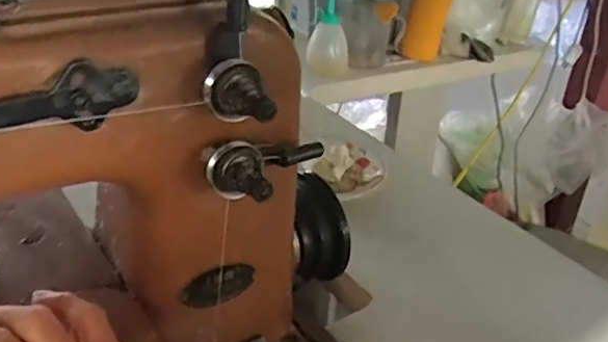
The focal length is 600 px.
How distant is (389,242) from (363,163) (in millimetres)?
121

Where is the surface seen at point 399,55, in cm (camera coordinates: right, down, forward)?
(16.3, -19.7, 102.4)

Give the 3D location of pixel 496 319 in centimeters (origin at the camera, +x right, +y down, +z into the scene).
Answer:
(17.7, 13.7, 55.3)

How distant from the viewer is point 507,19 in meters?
1.17

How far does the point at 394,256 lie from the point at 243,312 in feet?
0.71

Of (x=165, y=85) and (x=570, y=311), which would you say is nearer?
(x=165, y=85)

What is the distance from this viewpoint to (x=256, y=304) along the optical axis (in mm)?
423

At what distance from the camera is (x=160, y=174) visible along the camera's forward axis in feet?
1.07

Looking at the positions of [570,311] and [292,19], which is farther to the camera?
[292,19]

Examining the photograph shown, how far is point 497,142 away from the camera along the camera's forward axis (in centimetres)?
151.4

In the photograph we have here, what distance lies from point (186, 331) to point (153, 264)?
59mm

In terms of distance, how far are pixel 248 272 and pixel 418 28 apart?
811mm

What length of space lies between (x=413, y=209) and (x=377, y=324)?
12.3 centimetres

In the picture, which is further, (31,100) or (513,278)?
(513,278)

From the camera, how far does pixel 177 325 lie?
1.281 ft

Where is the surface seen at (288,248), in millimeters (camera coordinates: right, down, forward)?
(-11, 55, 425)

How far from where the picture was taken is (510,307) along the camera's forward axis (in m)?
0.56

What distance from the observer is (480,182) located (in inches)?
62.27

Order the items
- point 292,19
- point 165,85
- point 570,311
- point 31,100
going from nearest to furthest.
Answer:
1. point 31,100
2. point 165,85
3. point 570,311
4. point 292,19

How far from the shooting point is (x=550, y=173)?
1.64m

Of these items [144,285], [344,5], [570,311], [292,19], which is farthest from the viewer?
[292,19]

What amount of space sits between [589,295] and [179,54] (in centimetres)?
44.0

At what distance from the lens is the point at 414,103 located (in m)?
1.14
